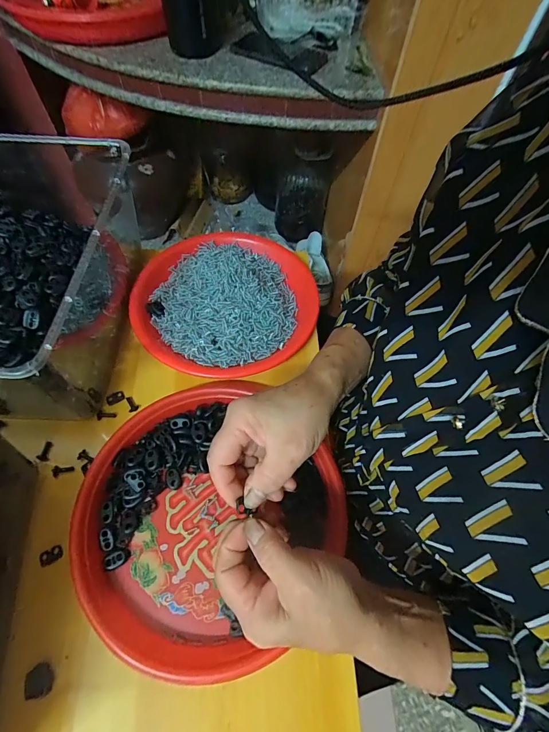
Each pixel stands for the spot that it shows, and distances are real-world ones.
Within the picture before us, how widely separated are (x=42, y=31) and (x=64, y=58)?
1.77 inches

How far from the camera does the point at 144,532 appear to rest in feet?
1.05

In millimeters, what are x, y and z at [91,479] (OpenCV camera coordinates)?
(-173, 107, 326)

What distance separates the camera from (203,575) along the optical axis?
0.31 m

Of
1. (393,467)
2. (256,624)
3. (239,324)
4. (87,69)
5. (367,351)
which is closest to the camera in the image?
(256,624)

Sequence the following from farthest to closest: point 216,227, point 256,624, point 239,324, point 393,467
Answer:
point 216,227
point 239,324
point 393,467
point 256,624

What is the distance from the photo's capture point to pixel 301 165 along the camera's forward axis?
1012mm

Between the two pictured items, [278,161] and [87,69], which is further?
[278,161]

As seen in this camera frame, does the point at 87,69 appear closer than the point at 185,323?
No

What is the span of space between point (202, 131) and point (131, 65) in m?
0.41

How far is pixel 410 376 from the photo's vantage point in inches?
9.49

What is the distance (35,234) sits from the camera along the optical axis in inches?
16.58

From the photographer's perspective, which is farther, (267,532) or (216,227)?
(216,227)

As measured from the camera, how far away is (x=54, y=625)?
0.29 meters

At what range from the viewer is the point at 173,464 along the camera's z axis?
1.132ft

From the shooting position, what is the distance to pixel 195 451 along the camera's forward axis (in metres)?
0.35

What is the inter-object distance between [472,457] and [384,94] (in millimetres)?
672

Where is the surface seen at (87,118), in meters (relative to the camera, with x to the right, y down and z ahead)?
(-0.426, -0.565, 0.790)

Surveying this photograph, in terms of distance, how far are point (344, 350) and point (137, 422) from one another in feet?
0.71

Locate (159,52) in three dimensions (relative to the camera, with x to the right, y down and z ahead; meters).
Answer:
(-0.221, -0.598, 0.661)

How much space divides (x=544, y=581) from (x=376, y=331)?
0.22 metres

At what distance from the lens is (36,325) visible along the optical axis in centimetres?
35.1

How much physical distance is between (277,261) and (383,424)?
0.31 m
